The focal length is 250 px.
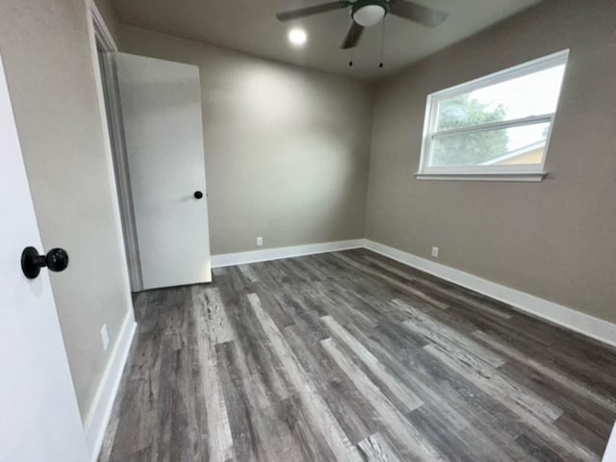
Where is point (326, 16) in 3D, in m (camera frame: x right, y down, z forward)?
(0.16, -1.86, 2.18)

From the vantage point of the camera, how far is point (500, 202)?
2.44 metres

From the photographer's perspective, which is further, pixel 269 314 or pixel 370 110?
pixel 370 110

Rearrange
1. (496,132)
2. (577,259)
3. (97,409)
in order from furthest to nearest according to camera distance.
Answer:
(496,132) → (577,259) → (97,409)

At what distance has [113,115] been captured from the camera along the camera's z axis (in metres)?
2.15

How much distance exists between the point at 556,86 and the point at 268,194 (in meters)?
2.97

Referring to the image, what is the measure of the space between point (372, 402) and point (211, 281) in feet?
6.64

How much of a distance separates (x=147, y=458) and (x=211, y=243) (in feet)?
7.63

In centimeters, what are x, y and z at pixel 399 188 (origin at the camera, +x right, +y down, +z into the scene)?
(129, -60, 353)

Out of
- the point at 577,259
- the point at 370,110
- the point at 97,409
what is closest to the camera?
the point at 97,409

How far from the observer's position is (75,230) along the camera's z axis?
1.12 m

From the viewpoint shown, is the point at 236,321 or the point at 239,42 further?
the point at 239,42

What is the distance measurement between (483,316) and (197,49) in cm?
386

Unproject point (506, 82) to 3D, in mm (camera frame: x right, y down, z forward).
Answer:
(1879, -1406, 2373)

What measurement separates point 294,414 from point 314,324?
30.5 inches

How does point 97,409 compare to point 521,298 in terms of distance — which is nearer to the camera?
point 97,409

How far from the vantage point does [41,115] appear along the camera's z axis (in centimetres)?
91

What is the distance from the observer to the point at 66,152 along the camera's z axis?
1079 millimetres

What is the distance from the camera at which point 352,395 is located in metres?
1.38

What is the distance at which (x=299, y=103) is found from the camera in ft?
10.9

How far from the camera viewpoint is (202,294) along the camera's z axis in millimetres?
2469

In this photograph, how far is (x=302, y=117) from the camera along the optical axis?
3.38m

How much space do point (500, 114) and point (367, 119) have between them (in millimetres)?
1801
